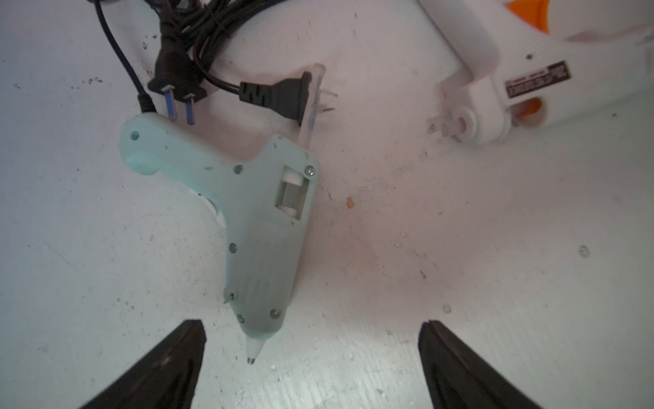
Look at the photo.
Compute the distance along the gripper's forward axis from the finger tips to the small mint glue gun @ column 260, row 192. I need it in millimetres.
52 mm in the pointing direction.
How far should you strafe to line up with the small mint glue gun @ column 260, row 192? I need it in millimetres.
Should be 32 mm to the left.
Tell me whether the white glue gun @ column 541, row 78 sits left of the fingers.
No
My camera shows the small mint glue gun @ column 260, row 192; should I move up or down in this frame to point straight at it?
Up from the camera's view.
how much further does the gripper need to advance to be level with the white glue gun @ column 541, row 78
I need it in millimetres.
Still 68 mm.
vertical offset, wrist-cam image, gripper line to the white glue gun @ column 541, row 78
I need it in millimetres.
Go 89 mm up.
